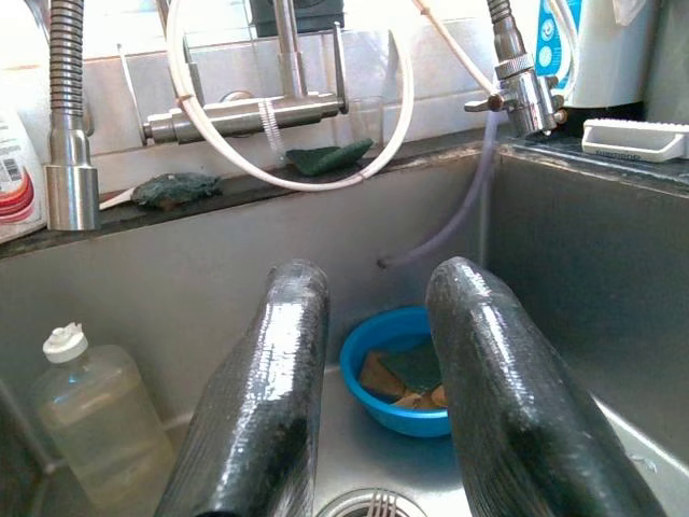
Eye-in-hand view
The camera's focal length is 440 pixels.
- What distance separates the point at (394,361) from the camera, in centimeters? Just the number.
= 45.3
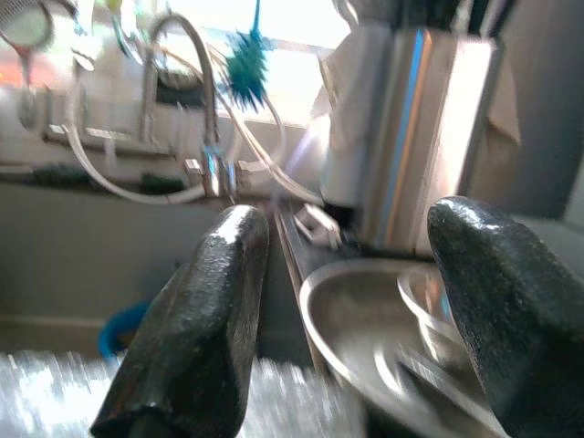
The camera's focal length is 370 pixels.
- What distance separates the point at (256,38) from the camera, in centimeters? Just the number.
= 41.6
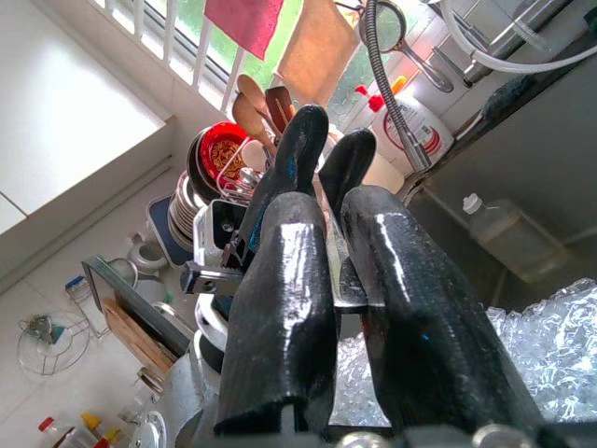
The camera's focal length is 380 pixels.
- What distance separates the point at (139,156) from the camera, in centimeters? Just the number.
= 111.2
